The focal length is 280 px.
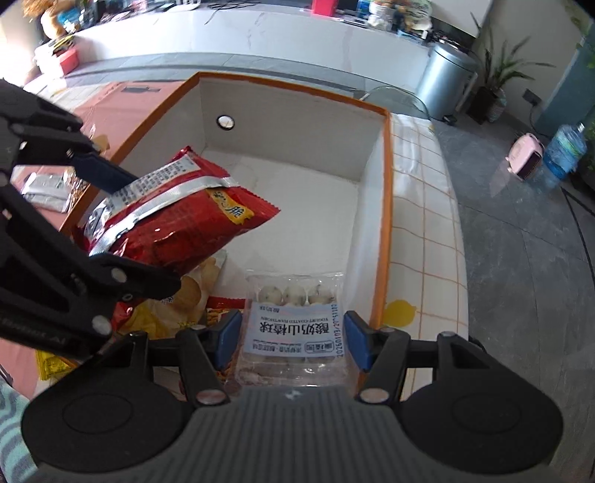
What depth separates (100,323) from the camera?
0.075 meters

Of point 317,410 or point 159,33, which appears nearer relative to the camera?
point 317,410

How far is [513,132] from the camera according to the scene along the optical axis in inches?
55.58

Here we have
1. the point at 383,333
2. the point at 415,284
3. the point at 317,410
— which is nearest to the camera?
the point at 317,410

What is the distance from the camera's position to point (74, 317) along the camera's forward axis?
65 millimetres

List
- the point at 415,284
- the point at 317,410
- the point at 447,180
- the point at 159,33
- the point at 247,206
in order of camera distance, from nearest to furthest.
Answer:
the point at 317,410 < the point at 247,206 < the point at 415,284 < the point at 447,180 < the point at 159,33

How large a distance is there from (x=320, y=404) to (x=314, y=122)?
0.284 metres

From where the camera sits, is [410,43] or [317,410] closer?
[317,410]

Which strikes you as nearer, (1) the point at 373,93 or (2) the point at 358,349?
(2) the point at 358,349

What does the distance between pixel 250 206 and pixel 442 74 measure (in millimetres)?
1441

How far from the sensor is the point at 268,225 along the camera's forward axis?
298 millimetres

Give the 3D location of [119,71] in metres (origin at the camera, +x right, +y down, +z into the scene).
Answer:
(-1.112, -1.141, 1.230)

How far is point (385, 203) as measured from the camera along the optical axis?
0.194m

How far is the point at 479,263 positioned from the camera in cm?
80.8

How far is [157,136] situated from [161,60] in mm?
1662

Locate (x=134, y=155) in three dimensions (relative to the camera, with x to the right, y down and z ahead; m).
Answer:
(-0.138, -0.083, 0.202)

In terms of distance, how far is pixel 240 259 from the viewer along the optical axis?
276 mm

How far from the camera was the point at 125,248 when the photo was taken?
0.420 feet

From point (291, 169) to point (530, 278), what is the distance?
42.49 inches

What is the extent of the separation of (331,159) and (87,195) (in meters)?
0.261

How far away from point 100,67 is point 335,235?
2.132 metres

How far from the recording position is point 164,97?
0.403m

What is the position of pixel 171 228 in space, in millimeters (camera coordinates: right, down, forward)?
(-63, -12, 135)
